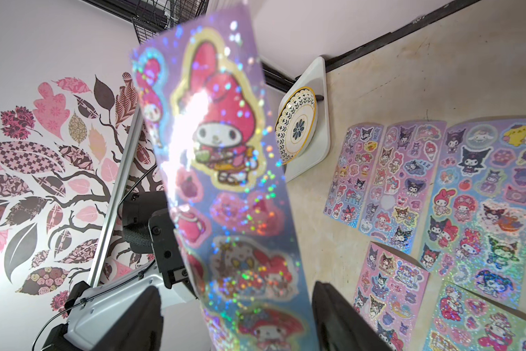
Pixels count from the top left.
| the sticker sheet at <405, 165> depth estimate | 332 millimeters |
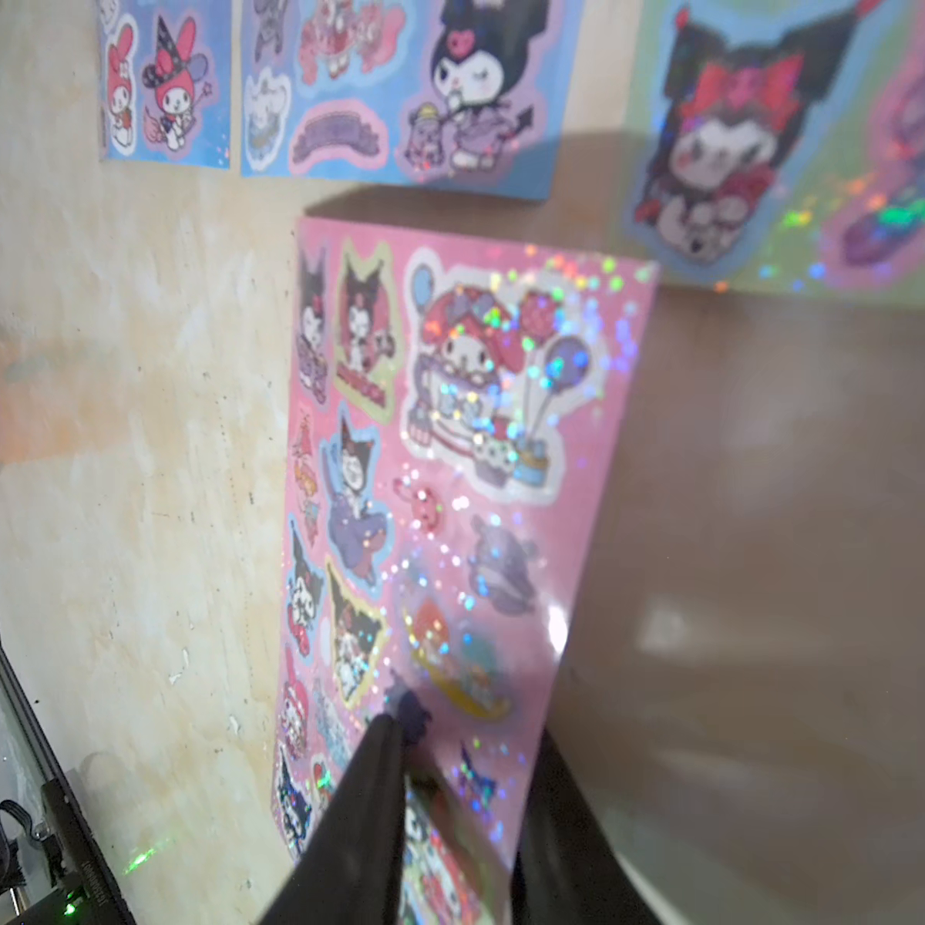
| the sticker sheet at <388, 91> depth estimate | 88 millimeters |
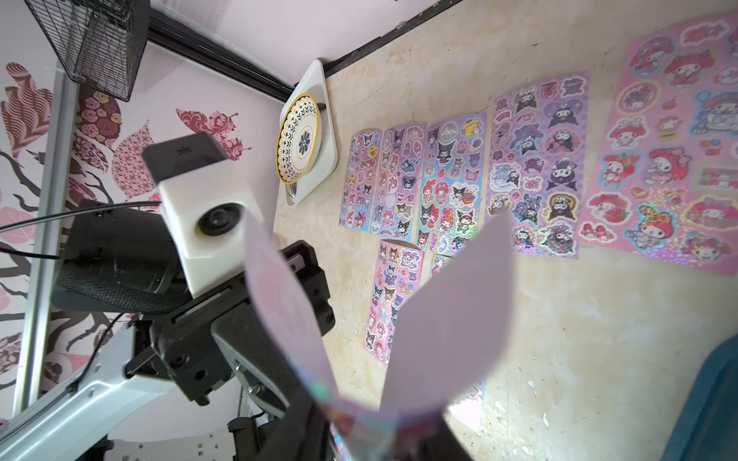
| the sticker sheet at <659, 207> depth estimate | 202 millimeters |
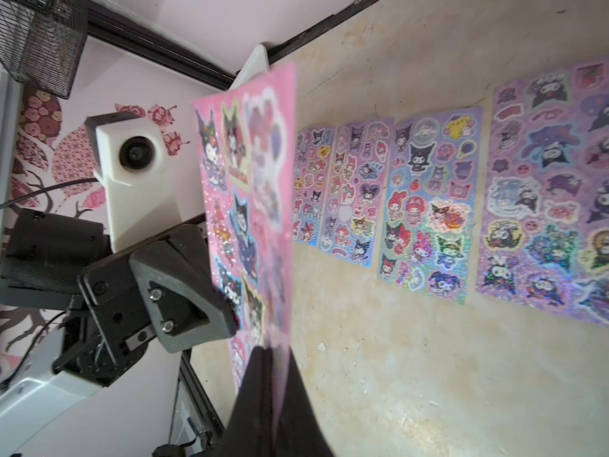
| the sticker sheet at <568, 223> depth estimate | 192 millimeters |
